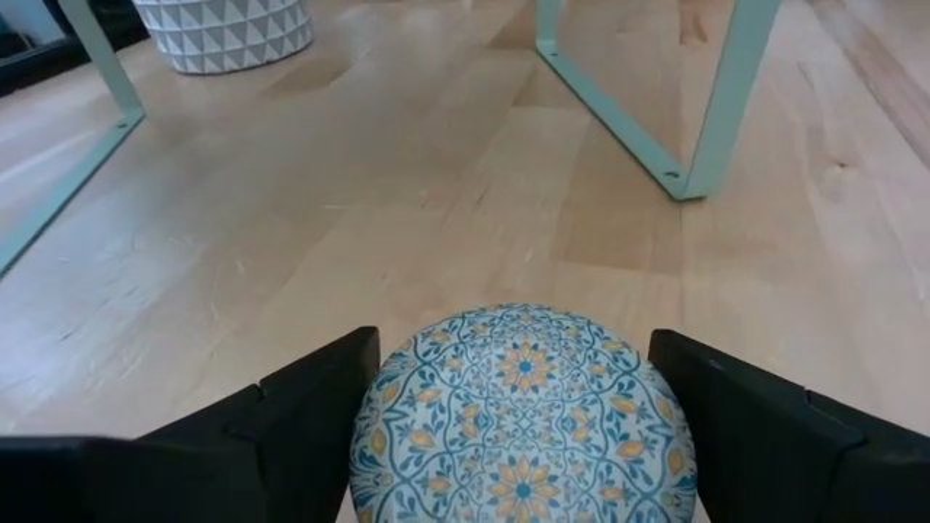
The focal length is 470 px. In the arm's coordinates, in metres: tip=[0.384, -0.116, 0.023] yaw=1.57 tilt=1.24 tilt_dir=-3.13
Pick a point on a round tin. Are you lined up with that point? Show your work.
Round tin: at (525, 407)
Going straight down, the gripper lands at: (511, 419)
Offset right in the picture ≈ 0.000 m
Offset up in the picture ≈ -0.030 m, after correcting for the viewing angle (in raw pixels, the point is above the landing spot)
Picture right, in the arm's axes = (cos(yaw), sin(yaw)) = (cos(1.57), sin(1.57)) = (0.001, 1.000)
Picture up, in the arm's axes = (-sin(yaw), cos(yaw)) = (-1.000, 0.001)
Move = offset right * picture right + offset up * picture up = 0.000 * (0.001, 1.000) + (-0.030) * (-1.000, 0.001) = (0.030, 0.000) m
Goal = tip + move = (0.384, -0.116) + (0.030, 0.000) = (0.414, -0.116) m
Length of the move = sqrt(0.030^2 + 0.000^2) = 0.030 m
Lined up (within 0.02 m)? 0.030 >= 0.02, so no
